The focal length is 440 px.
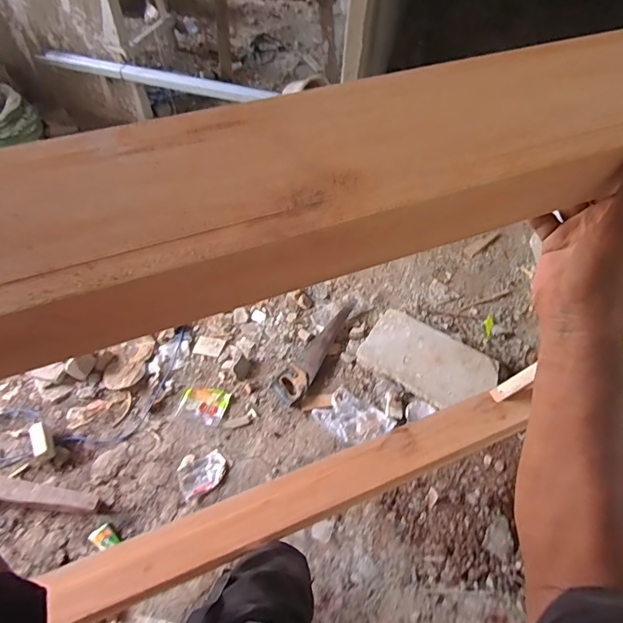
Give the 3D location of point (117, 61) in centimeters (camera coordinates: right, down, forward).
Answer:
(-91.0, -117.4, 205.7)

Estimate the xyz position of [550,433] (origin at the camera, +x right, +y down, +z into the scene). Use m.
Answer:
(0.175, 0.089, 0.321)

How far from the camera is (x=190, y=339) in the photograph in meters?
1.72

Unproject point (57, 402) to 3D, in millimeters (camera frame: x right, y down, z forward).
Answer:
(-898, 323, 1551)

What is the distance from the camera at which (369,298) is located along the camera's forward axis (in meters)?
1.82

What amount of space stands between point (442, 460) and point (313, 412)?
65.0 cm

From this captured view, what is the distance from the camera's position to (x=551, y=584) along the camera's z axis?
1.012ft

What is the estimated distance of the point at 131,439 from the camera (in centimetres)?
149.2

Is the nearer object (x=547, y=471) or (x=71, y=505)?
(x=547, y=471)

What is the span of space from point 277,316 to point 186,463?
64.7 cm

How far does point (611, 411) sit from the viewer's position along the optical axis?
0.962 feet

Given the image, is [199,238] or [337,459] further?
[337,459]

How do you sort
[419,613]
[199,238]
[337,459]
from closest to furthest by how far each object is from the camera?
[199,238] < [337,459] < [419,613]

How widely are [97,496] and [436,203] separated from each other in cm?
149.2

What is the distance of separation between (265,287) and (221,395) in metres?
1.43

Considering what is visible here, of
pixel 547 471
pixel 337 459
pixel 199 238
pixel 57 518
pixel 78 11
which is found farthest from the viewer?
pixel 78 11

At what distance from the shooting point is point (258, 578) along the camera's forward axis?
693 millimetres

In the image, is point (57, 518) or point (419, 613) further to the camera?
point (57, 518)

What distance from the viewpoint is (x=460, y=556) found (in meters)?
1.26

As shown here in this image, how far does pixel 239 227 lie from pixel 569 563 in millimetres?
314

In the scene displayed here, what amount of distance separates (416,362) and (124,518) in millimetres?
1070

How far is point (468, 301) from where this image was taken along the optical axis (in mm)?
1785

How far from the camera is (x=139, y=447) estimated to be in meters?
1.48
